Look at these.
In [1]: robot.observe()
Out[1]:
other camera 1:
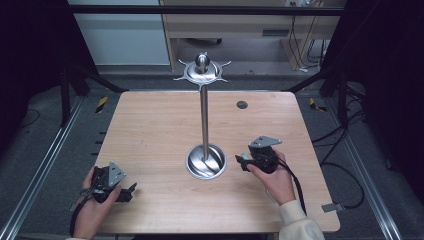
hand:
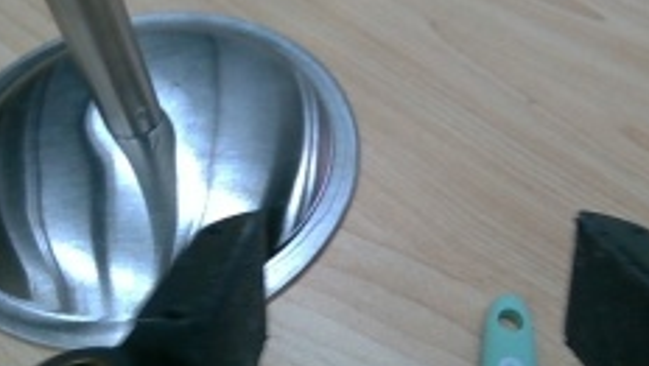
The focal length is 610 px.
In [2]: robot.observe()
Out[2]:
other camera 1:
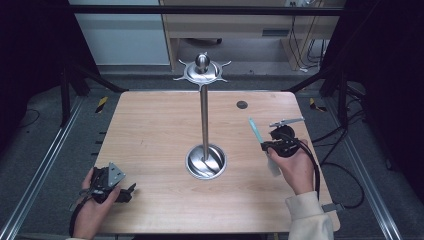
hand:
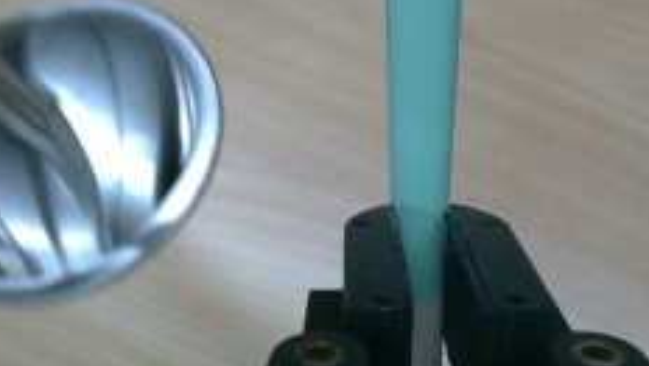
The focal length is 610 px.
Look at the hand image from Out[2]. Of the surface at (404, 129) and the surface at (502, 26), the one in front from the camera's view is the surface at (404, 129).
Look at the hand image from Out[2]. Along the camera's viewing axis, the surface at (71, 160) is 26.6 cm out.
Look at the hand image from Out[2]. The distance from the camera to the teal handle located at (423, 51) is 8.8 cm.
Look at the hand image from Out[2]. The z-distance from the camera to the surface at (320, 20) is 28.1 cm.
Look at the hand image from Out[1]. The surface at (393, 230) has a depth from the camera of 20.0 cm.
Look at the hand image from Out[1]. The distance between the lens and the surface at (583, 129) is 22.3 cm.
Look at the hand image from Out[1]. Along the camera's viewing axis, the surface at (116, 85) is 18.6 cm out.
